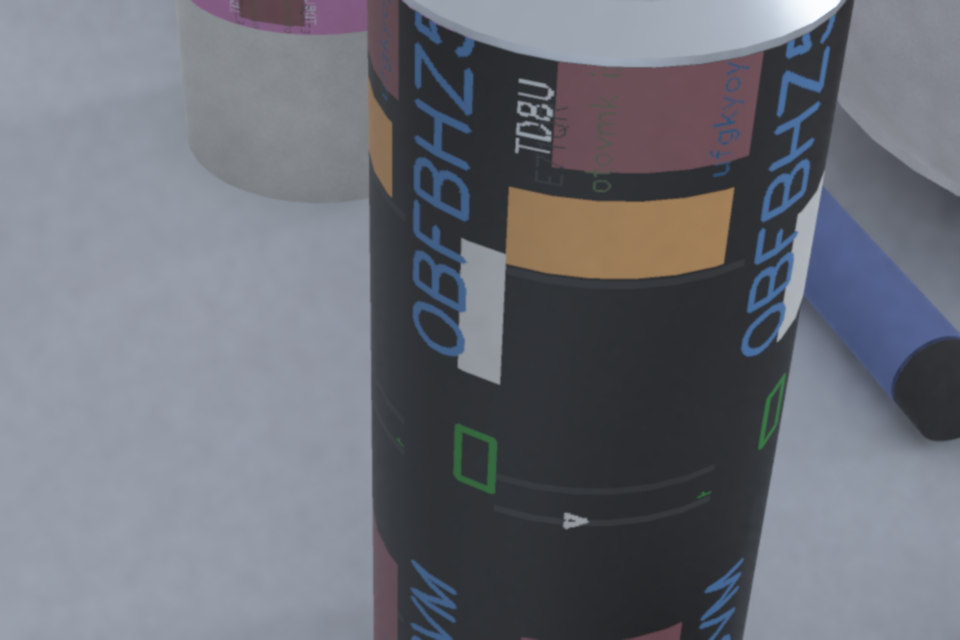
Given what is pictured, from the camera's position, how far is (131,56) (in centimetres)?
42.8

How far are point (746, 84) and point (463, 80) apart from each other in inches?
1.11

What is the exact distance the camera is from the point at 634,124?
182mm

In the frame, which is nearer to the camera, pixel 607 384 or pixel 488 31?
pixel 488 31

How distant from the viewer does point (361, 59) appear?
0.364m

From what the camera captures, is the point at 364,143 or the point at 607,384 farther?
the point at 364,143

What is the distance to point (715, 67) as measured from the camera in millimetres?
180

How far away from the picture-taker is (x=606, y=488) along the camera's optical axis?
0.213 m

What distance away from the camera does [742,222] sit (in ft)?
0.638

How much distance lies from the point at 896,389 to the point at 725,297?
0.452 feet

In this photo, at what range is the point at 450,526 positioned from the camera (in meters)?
0.224

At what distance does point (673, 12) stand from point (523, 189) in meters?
0.024

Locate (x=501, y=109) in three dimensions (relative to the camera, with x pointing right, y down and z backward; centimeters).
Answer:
(0.2, -2.1, -18.4)

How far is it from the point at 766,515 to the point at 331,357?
87mm

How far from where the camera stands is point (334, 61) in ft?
1.191

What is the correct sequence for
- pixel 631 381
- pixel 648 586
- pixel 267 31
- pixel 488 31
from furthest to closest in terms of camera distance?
pixel 267 31 > pixel 648 586 > pixel 631 381 > pixel 488 31

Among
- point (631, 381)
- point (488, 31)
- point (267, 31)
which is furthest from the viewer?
point (267, 31)

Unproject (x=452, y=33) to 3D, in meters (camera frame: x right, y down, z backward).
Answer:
(-0.003, -0.029, -0.183)

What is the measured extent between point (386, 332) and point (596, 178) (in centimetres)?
4.3

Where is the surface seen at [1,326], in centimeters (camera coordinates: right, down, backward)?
(-9.1, 0.1, -34.9)

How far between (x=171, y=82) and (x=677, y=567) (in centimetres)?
23.3

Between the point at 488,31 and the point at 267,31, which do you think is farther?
the point at 267,31

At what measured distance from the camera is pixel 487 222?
194mm
